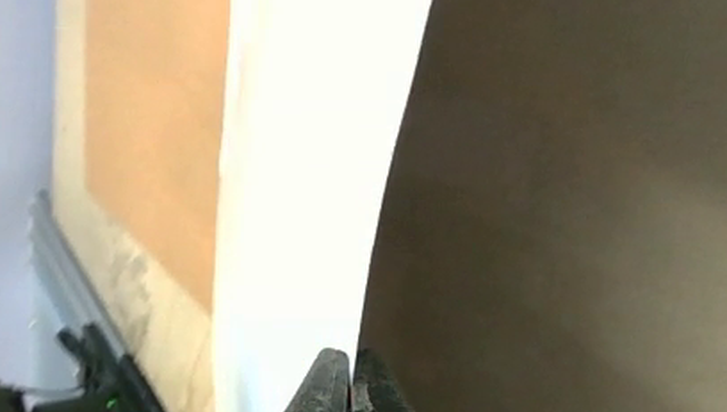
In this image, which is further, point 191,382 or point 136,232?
point 136,232

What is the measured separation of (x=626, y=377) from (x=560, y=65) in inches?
3.59

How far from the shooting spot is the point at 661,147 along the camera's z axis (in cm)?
20.3

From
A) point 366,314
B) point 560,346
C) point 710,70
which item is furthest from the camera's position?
point 366,314

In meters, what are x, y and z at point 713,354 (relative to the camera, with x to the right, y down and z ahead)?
(0.089, 0.037, 0.193)

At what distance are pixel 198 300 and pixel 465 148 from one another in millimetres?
249

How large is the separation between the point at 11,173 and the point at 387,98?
57.1 cm

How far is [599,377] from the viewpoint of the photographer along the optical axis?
0.730 ft

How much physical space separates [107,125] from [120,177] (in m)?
0.042

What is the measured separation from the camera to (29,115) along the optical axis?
0.732m

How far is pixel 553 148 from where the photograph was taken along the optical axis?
232 mm

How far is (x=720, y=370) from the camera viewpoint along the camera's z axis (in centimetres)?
19.2

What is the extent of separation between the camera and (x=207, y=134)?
429 mm

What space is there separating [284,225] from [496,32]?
154 millimetres

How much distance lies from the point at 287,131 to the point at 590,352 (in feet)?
0.599

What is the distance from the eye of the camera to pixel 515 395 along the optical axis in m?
0.250

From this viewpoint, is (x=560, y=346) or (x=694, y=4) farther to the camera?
(x=560, y=346)

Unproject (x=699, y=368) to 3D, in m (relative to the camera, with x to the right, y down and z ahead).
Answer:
(0.087, 0.042, 0.196)

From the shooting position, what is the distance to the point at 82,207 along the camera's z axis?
2.105 ft

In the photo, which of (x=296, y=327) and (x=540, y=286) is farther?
(x=296, y=327)

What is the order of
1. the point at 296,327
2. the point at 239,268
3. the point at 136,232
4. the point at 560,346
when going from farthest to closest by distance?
the point at 136,232
the point at 239,268
the point at 296,327
the point at 560,346

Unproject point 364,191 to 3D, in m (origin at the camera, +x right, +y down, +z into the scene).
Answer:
(0.000, -0.005, 0.310)

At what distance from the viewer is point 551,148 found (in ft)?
0.764
